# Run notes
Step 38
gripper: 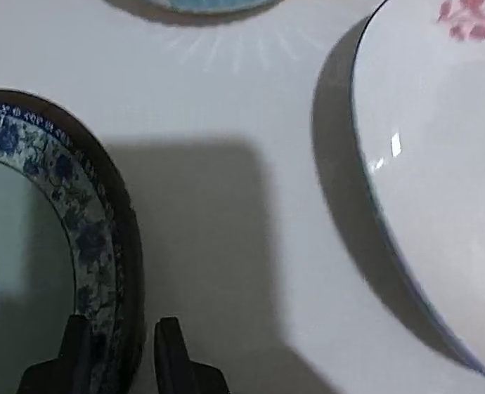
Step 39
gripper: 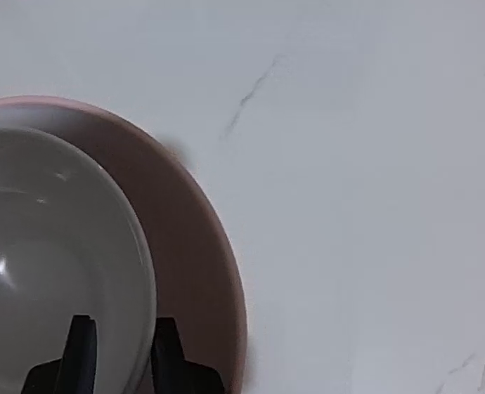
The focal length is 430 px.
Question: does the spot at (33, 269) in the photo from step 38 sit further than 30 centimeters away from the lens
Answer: nope

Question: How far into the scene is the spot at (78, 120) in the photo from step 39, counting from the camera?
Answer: about 11.5 centimeters

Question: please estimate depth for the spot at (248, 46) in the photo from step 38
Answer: about 18.7 centimeters

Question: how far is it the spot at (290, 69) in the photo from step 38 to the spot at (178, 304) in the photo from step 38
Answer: about 10.7 centimeters

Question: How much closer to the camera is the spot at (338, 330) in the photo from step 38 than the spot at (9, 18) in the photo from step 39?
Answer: 10.2 centimeters

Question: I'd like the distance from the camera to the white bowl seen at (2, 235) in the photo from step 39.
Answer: about 14.1 centimeters

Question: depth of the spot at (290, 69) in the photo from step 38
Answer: about 18.0 centimeters

